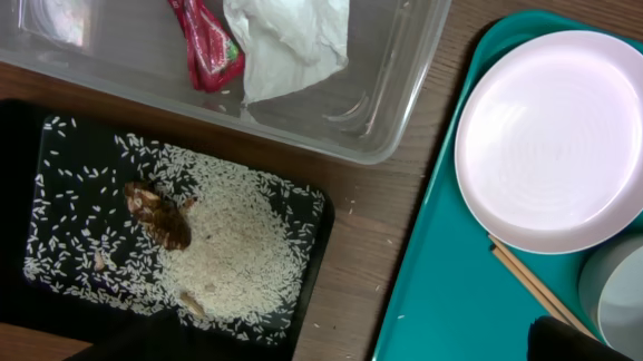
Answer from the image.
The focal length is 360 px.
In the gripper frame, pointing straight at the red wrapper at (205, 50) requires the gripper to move up.
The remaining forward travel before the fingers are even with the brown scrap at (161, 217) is 0.196 m.
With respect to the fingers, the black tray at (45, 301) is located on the left.
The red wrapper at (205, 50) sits 0.258 m from the gripper's fingertips.
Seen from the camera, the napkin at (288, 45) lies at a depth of 0.270 m.
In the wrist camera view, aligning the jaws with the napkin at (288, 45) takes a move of 0.052 m to the left and 0.059 m up.
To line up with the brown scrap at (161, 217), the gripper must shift left.
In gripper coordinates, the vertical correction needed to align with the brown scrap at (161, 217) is 0.074 m down.
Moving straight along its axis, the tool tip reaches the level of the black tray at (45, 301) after 0.188 m.
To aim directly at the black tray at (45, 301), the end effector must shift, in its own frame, down.
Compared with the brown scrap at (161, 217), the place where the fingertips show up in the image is lower.
